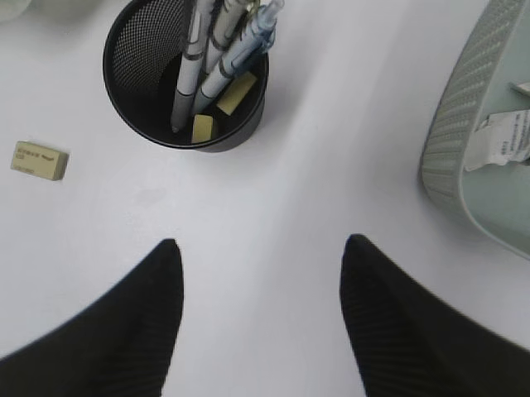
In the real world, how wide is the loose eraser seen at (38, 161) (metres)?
0.022 m or so.

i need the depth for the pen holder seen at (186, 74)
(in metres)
Roughly 0.234 m.

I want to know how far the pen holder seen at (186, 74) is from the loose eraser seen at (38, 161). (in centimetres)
Around 14.1 cm, point to point.

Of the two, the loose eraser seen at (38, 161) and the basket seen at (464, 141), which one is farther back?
Farther: the loose eraser

